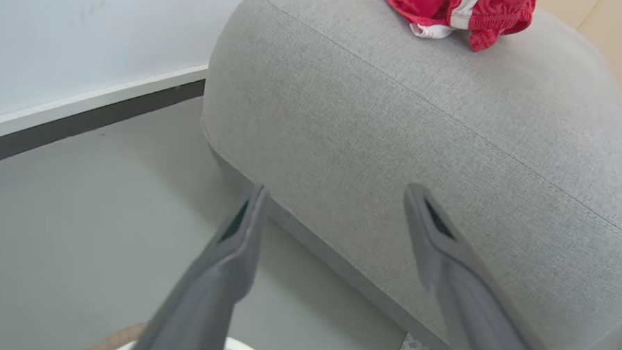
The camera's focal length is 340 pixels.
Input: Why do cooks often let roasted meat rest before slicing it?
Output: Resting helps the meat hold on to its juices, so less runs out when it is cut.
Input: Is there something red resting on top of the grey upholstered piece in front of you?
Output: Yes, a red and white fabric item is lying on top of it.
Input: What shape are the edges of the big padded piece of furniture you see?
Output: Rounded, softly curved
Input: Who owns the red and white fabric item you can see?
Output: I can't tell who owns it from the photo.
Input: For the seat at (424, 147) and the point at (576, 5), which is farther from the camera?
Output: the point at (576, 5)
